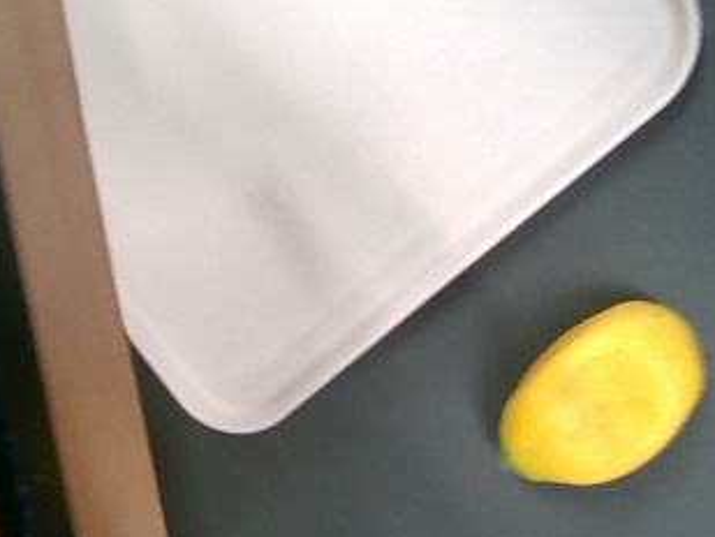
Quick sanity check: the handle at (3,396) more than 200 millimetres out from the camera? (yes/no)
no

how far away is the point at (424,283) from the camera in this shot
382 millimetres

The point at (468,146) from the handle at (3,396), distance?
268 millimetres

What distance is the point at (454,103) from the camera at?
372 millimetres

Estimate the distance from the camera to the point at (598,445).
336 millimetres

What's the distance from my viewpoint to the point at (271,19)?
387 millimetres

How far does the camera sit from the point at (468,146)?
373 millimetres

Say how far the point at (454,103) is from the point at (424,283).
76 millimetres

